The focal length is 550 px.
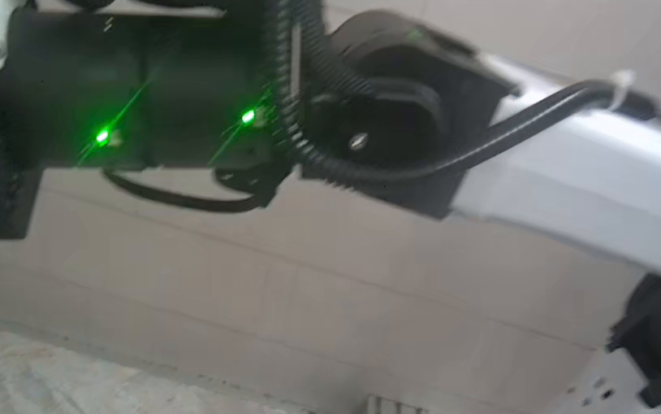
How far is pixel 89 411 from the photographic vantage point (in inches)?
23.94

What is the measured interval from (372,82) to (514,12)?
0.384 m

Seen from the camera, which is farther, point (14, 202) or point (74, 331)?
point (74, 331)

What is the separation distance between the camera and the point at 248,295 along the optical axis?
2.330 feet

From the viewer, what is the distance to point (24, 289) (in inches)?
28.99

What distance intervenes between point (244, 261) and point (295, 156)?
0.478 m

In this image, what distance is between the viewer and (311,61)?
22.7 centimetres

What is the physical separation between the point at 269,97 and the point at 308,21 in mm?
30

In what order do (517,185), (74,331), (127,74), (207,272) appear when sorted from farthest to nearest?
(74,331)
(207,272)
(517,185)
(127,74)

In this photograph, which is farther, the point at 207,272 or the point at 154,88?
the point at 207,272

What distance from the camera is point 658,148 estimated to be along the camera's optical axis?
0.250 metres

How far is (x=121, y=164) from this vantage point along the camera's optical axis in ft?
0.777

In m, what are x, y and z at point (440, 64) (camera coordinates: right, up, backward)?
(0.043, 0.049, -0.232)

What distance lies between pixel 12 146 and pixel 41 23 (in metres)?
0.046

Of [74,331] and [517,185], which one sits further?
[74,331]

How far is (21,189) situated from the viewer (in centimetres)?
23.5

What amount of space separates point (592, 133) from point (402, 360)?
53.0cm

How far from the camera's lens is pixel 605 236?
10.33 inches

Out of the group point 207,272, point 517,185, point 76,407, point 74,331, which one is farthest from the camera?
point 74,331

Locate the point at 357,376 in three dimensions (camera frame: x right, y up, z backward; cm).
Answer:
(3.8, -22.6, -74.0)

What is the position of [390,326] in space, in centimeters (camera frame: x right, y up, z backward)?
(7.9, -15.2, -70.6)

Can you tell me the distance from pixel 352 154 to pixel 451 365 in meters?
0.555

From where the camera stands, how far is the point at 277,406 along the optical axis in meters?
0.747
